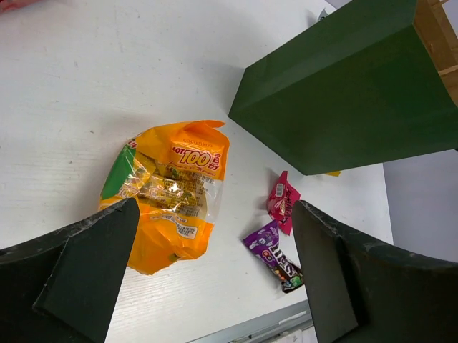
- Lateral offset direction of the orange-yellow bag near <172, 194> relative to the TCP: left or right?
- Left!
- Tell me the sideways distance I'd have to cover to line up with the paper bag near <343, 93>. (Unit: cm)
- 14.6 cm right, roughly.
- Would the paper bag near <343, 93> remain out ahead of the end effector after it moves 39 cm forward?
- No
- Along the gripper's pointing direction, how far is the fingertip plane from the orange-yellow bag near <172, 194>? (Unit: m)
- Roughly 0.084 m.
